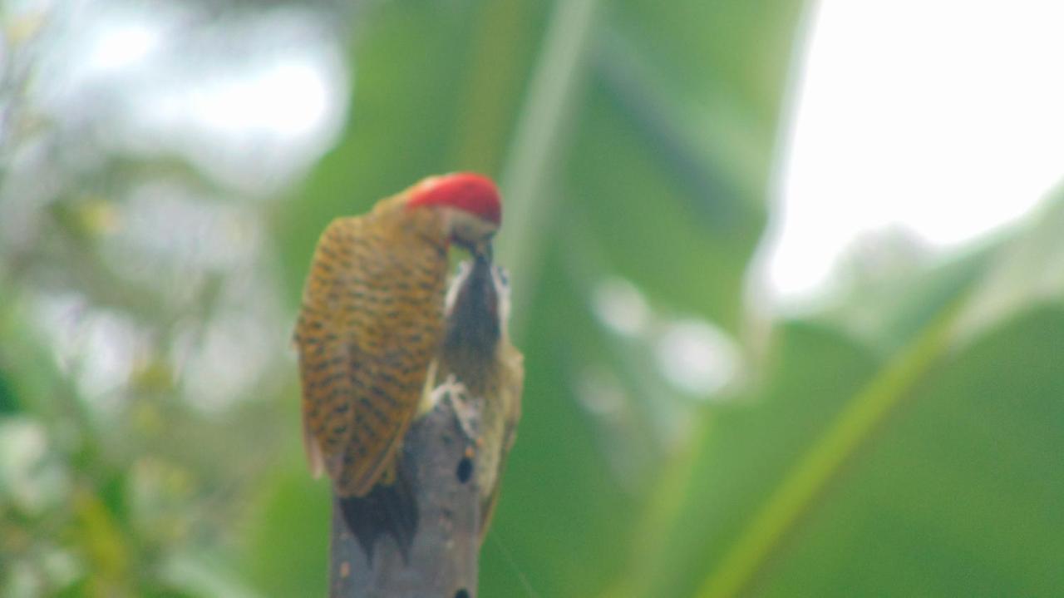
Is the bird at (x=383, y=332)'s width under 7cm? (Y/N)
Y
